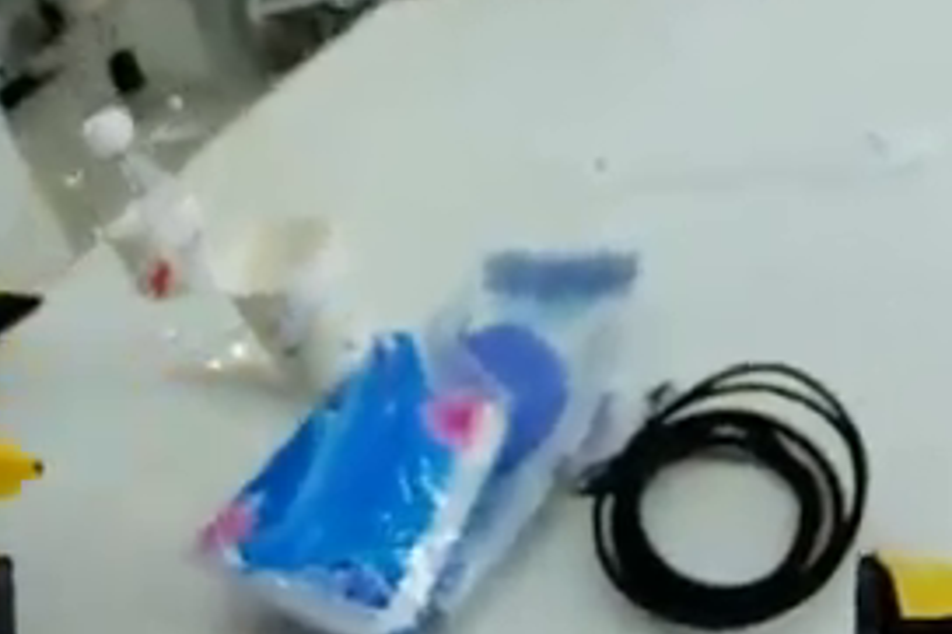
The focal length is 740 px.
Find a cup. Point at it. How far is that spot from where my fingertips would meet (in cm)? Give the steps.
Where the fingertips would meet: pixel (489, 544), depth ≈ 12.8 cm
Cup: pixel (260, 264), depth ≈ 41.5 cm
Ahead = object depth - fingertip depth = 41.5 - 12.8 = 28.7 cm
Right of the fingertips ≈ -10.6 cm
Down from the fingertips ≈ -4.2 cm
Total distance = √(ahead² + right² + down²) = √(28.7² + (-10.6)² + (-4.2)²) = 30.9 cm
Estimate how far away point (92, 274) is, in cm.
65.7
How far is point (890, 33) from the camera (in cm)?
54.4
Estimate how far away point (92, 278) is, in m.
0.652
